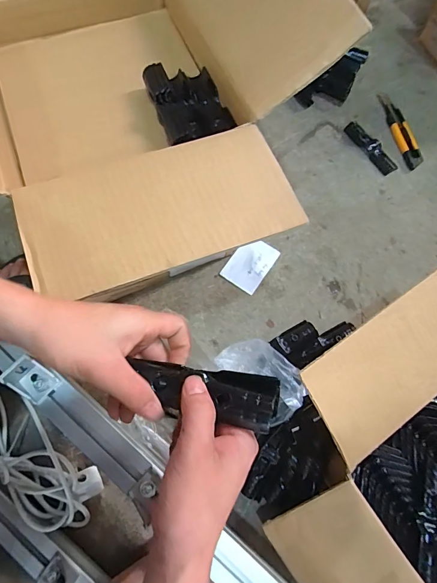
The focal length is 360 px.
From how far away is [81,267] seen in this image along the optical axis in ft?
1.068

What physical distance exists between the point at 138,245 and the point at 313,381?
8.83 inches

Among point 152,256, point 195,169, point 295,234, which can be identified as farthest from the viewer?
point 295,234

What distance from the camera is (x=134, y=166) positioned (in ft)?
1.207

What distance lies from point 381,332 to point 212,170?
0.841 ft

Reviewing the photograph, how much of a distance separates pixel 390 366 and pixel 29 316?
1.211 feet

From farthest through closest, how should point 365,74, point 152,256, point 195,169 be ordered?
point 365,74
point 195,169
point 152,256

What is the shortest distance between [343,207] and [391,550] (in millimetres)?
521

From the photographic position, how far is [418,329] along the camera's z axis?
16.43 inches

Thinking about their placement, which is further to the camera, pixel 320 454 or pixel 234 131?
pixel 320 454

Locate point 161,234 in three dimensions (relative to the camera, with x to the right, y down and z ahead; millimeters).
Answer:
(-53, -53, 334)

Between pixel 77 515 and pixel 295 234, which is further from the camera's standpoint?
pixel 295 234

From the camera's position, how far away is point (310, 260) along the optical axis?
24.97 inches

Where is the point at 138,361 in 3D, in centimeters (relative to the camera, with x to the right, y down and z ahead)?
(-6.9, 6.1, 31.2)

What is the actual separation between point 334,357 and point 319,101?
575 mm

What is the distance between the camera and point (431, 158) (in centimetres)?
71.5

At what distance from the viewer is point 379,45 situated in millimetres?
809

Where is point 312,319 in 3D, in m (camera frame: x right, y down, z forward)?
(0.157, 0.047, 0.600)

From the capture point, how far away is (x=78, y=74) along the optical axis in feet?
1.639

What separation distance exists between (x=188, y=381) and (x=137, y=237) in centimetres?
14.1

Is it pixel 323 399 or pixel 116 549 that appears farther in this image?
pixel 116 549

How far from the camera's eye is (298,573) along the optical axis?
426 millimetres

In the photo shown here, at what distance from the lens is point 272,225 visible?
34.6 cm
